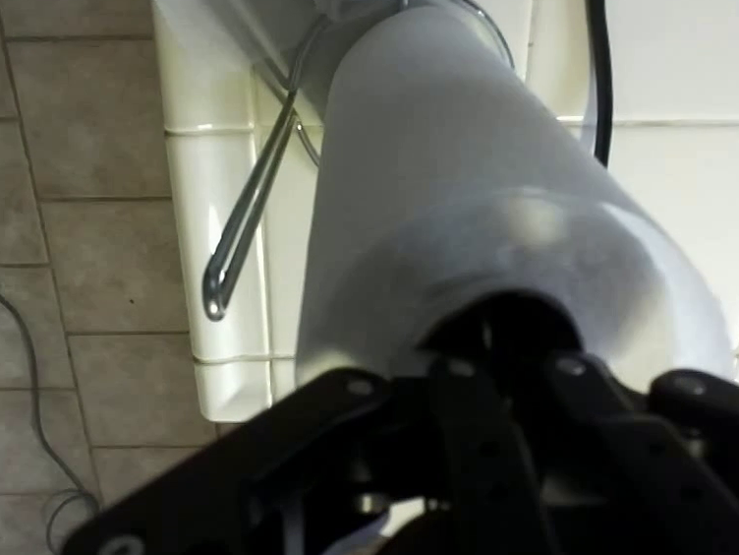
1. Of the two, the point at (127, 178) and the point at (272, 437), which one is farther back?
point at (127, 178)
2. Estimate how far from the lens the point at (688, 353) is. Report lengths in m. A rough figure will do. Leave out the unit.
0.16
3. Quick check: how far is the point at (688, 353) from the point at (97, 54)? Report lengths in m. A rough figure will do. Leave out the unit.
1.33
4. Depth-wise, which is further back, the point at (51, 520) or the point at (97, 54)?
point at (51, 520)
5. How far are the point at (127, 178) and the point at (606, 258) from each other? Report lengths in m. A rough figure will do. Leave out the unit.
1.35
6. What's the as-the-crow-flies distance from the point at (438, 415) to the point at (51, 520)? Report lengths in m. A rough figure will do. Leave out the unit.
1.92
